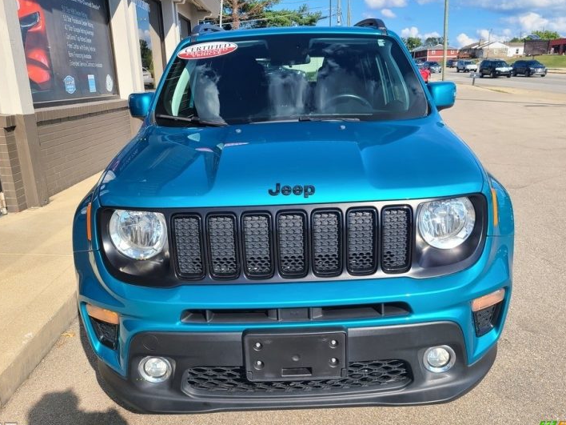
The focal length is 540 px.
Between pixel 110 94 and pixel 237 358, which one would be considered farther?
pixel 110 94

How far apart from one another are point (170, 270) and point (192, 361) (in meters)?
0.37

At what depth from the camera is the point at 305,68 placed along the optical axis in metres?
3.50

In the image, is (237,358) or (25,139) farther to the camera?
(25,139)

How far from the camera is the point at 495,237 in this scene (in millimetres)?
2264

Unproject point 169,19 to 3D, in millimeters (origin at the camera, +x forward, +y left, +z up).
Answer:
(13987, 2912, 4965)

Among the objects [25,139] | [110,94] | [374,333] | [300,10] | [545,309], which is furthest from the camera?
[300,10]

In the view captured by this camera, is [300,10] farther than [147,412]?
Yes

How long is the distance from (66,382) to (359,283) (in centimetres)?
193

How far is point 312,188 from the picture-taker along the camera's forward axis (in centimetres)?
214

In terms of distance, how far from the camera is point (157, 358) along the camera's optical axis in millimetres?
2201

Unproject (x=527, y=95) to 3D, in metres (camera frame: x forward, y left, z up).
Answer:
(25.52, -11.71, 5.59)

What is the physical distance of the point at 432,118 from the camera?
3.11 metres

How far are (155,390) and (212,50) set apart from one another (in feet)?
7.63

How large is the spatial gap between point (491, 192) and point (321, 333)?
0.96 meters

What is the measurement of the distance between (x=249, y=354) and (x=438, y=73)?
232 feet

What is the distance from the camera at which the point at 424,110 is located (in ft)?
10.6

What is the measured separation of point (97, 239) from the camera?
2.27 m

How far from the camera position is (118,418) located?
108 inches

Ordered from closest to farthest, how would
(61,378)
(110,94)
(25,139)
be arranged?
(61,378)
(25,139)
(110,94)

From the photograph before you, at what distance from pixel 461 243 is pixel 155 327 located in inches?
50.8

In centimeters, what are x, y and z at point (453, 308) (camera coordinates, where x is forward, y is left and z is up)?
(214, -69, -39)

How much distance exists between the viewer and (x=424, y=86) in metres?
3.47
